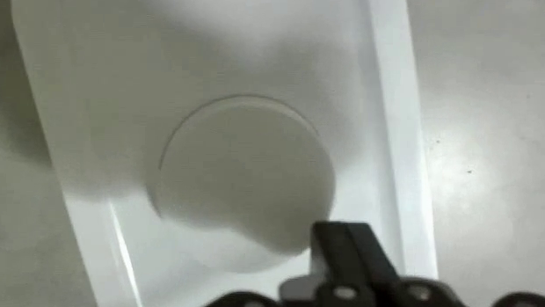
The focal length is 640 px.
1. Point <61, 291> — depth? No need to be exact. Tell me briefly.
Estimated at 15 inches.
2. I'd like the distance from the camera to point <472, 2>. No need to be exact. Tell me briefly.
Roughly 14 inches from the viewpoint.
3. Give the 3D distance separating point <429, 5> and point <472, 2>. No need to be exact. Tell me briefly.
~1 inch
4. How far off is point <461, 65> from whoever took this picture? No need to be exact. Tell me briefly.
Around 14 inches.
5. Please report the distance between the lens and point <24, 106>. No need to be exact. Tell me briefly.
Estimated at 13 inches.
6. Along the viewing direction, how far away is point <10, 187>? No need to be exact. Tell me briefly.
Approximately 14 inches.
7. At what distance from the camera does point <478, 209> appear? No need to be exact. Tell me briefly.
Somewhere near 15 inches.
